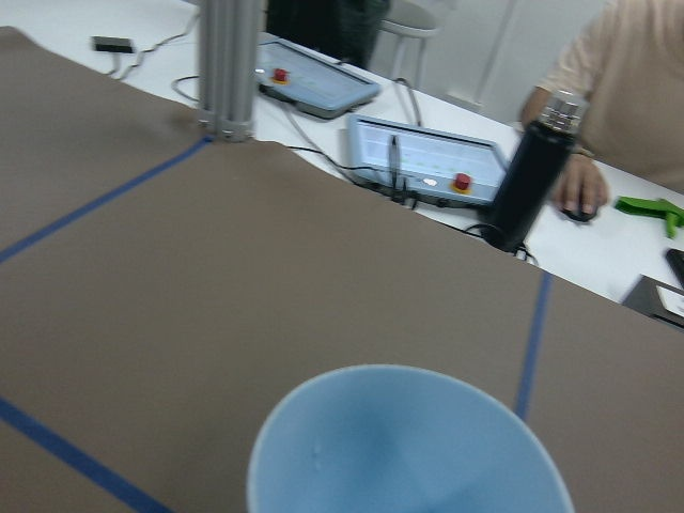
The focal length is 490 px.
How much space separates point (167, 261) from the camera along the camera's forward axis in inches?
16.23

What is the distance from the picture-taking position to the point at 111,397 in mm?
311

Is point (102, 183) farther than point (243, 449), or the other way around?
point (102, 183)

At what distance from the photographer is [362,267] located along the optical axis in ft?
1.523

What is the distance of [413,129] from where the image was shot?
35.09 inches

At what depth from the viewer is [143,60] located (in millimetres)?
848

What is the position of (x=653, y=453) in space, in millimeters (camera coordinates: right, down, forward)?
(236, 151, 373)

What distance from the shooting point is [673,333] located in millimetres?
490

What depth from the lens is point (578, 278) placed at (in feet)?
2.354

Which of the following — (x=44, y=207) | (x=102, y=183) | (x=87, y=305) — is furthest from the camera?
(x=102, y=183)

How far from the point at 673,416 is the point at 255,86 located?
20.80 inches

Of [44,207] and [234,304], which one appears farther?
[44,207]

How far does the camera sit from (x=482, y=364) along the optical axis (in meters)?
0.402

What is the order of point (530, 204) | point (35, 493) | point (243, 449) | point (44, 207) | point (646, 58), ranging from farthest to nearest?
point (646, 58) → point (530, 204) → point (44, 207) → point (243, 449) → point (35, 493)

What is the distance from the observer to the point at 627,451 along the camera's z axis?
14.53 inches

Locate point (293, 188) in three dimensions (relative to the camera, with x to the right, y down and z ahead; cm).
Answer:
(-5.3, -7.2, 53.9)

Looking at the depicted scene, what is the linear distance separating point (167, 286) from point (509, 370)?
285mm

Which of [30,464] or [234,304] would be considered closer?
[30,464]

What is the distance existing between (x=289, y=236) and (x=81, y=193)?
0.194 metres

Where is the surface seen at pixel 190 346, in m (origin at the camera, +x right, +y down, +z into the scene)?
(-0.108, 0.066, 0.353)

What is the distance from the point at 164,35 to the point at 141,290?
733 mm

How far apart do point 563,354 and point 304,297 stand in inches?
9.18

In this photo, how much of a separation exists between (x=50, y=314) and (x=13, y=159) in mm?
210
